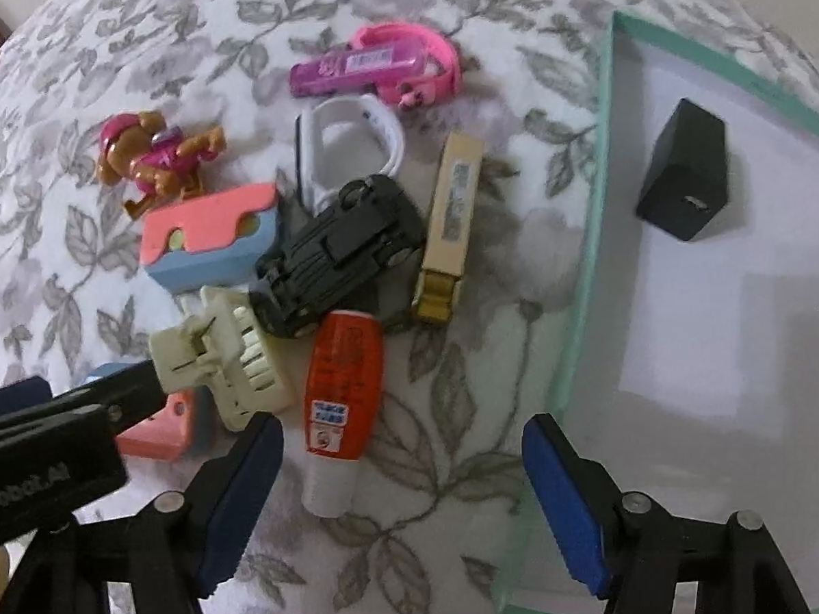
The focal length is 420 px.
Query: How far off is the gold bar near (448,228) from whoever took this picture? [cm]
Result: 15.5 cm
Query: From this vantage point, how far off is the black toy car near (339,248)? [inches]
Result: 5.9 in
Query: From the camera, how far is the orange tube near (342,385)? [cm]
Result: 14.3 cm
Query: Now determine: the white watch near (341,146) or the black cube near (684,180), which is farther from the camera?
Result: the white watch
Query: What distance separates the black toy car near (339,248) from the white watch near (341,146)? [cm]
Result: 7.2 cm
